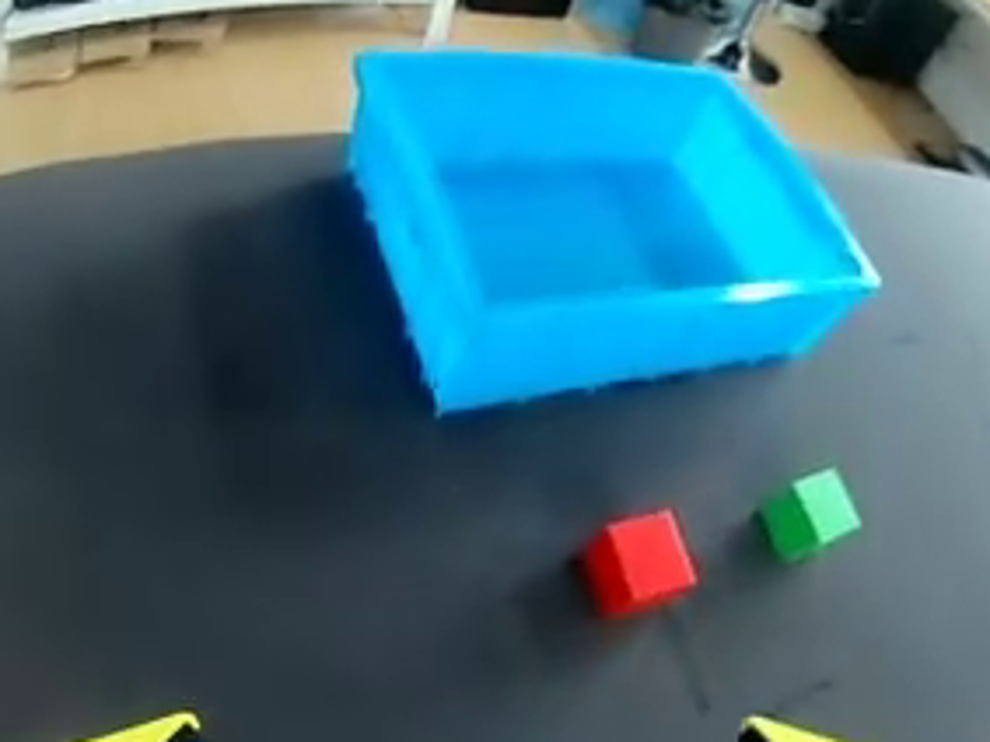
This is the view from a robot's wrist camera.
> If the small red cube at 638,568 tows the green cube at 809,512 behind it, which way is the pair heading in the image, right or left? Format: JSON
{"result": "left"}
> To reach the green cube at 809,512 from the image centre, should the gripper move towards or away from the image's left edge? Format: JSON
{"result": "away from"}
